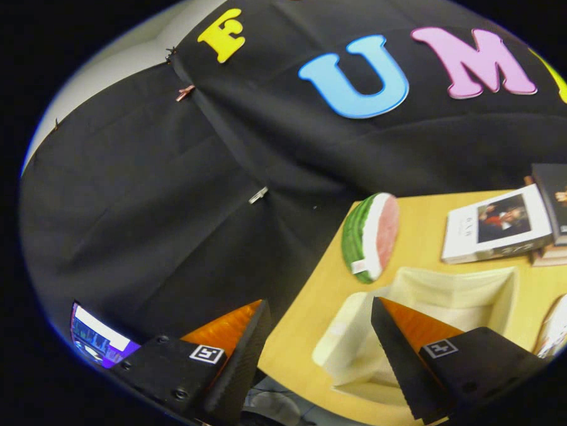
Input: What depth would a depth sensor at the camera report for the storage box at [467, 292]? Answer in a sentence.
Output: Along the camera's viewing axis, the storage box at [467, 292] is 0.216 m out.
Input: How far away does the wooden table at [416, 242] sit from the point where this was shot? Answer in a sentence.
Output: Relative to the camera, the wooden table at [416, 242] sits at a depth of 0.503 m.
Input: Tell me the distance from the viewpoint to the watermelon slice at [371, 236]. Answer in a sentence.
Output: From the viewpoint of this photo, the watermelon slice at [371, 236] is 0.490 m away.
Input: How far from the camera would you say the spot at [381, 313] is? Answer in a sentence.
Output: From the viewpoint of this photo, the spot at [381, 313] is 0.116 m away.
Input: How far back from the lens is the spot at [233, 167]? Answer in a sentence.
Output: The distance between the lens and the spot at [233, 167] is 1.004 m.
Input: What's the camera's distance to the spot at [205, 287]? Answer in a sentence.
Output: In this image, the depth of the spot at [205, 287] is roughly 0.820 m.
